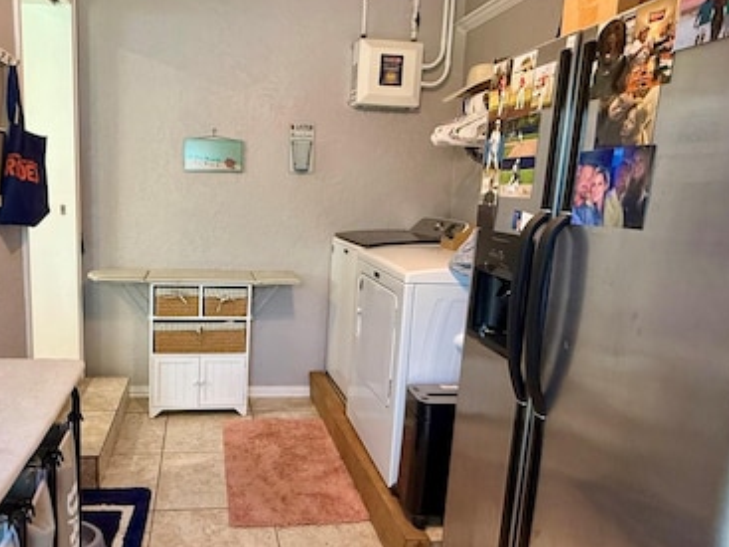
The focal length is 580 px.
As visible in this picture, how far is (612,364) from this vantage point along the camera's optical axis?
1.19 m

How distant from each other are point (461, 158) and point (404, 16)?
0.93 m

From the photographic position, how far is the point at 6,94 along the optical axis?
2.02 meters

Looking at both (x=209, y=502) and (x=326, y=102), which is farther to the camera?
(x=326, y=102)

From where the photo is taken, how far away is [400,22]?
375 centimetres

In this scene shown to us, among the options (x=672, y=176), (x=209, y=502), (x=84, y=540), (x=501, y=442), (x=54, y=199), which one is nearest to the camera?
(x=672, y=176)

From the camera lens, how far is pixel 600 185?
1.27 m

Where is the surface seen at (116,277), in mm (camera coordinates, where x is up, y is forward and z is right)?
(-22, 3171, -1444)

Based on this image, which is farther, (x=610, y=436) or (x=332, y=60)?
(x=332, y=60)

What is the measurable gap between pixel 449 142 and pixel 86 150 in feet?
6.87

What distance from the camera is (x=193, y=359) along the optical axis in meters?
3.36

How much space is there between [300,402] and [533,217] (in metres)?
2.73

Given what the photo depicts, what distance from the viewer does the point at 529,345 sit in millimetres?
1385

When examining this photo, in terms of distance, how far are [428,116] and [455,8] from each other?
0.64 m

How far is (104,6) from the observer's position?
325 cm

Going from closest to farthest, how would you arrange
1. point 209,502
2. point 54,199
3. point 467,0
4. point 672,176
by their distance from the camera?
point 672,176 → point 209,502 → point 54,199 → point 467,0

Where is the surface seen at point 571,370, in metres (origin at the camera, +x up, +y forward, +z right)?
(-0.21, 1.31, 0.42)

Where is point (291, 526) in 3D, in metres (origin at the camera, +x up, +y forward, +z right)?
(-1.09, 2.41, -0.32)

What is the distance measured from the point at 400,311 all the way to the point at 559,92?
118 centimetres

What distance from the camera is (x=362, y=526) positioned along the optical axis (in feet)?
8.18

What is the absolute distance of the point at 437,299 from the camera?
2.43 m

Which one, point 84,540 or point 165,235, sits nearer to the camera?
point 84,540

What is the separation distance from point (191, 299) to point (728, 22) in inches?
111
